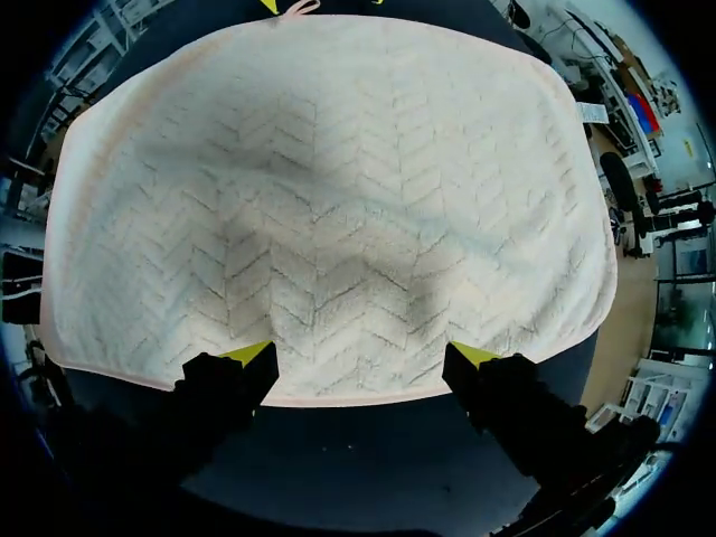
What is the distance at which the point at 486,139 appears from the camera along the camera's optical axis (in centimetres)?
14.0

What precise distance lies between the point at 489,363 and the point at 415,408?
7.7 centimetres

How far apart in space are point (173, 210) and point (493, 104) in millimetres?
262

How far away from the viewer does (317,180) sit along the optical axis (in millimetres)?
126

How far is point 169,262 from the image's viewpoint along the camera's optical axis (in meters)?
0.11

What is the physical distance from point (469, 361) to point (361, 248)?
7.6cm

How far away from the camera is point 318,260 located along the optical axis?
0.398 feet

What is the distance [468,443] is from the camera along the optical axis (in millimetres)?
131

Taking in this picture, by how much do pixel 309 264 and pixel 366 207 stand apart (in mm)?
43

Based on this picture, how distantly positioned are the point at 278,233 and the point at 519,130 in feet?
0.69

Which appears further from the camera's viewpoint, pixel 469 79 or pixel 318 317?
pixel 469 79

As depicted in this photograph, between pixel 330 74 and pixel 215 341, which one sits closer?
pixel 215 341

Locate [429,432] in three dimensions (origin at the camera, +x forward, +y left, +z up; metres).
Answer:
(0.129, -0.045, -0.114)

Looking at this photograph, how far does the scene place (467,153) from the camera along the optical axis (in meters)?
0.14

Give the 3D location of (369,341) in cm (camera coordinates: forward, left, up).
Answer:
(12.1, -0.3, -4.0)

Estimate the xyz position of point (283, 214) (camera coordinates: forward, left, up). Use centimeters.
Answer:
(12.2, 4.4, 2.9)

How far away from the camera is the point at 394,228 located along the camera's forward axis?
0.13 meters

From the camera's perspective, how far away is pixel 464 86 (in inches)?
5.70

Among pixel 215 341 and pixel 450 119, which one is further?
pixel 450 119

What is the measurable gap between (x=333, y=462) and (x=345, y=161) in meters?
0.20

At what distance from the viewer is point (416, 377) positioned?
0.12 metres
